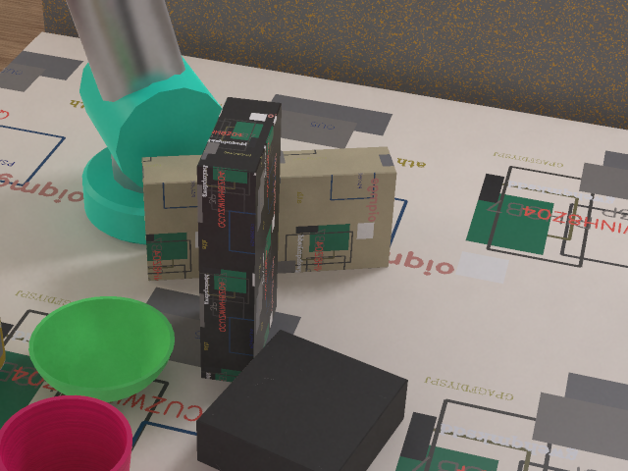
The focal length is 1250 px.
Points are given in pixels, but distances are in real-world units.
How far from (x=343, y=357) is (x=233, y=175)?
156 mm

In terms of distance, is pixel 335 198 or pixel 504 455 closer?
pixel 504 455

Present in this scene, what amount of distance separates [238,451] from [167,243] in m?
0.214

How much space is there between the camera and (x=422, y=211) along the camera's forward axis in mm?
1052

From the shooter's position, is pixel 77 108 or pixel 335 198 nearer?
pixel 335 198

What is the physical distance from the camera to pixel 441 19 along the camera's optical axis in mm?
1193

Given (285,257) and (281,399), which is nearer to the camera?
(281,399)

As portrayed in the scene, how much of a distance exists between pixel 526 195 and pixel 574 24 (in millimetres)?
191

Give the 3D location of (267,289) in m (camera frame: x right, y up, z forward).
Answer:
(-0.033, -0.038, 0.881)

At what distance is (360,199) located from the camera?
94.4 cm

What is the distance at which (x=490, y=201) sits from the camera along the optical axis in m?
1.067

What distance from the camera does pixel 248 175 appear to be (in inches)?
30.29

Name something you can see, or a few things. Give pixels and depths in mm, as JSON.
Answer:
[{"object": "box", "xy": [313, 211], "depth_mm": 944}]

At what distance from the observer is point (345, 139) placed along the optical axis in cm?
114.0

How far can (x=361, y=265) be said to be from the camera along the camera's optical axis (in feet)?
3.220

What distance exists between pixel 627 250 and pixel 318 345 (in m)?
0.308

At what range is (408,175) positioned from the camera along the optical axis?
1.096m

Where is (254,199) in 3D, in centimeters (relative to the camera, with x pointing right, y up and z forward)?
(-3.7, 2.2, 77.9)
